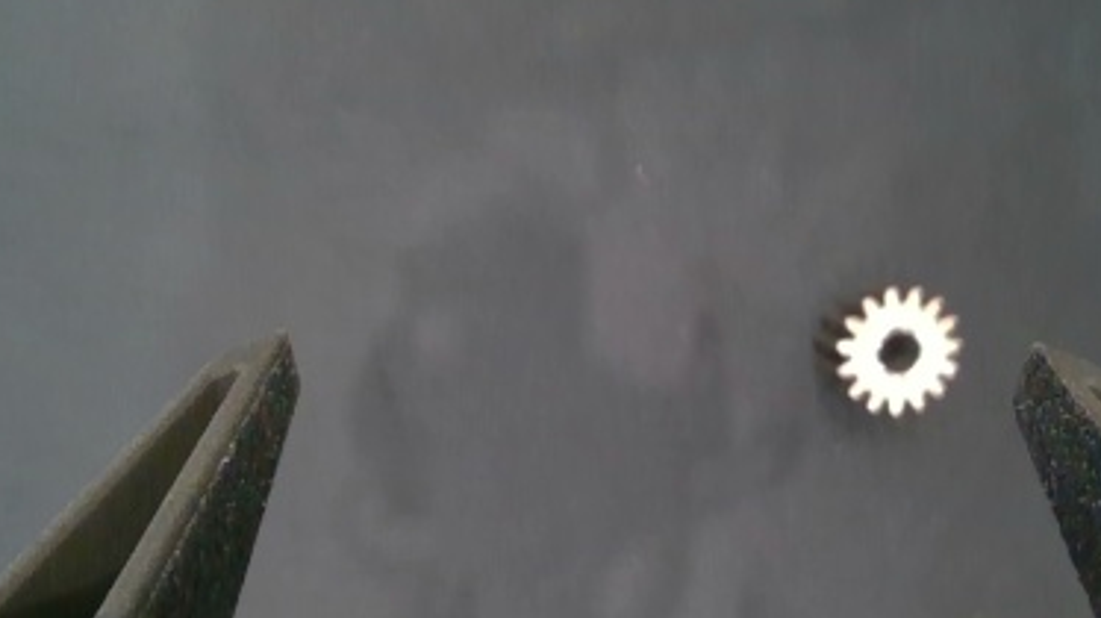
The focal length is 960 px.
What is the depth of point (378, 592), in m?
0.345
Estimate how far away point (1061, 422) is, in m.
0.115
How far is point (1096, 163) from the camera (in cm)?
33.3
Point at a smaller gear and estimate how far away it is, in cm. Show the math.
Pixel: (893, 342)
Opposite edges: (837, 375), (953, 331)
Span in pixels = √((953 − 837)² + (375 − 331)²) = 124 px
True span ≈ 4.1 cm
Distance = focal length × true span ÷ span in pixels = 960 × 4.1 ÷ 124 = 31.7 cm
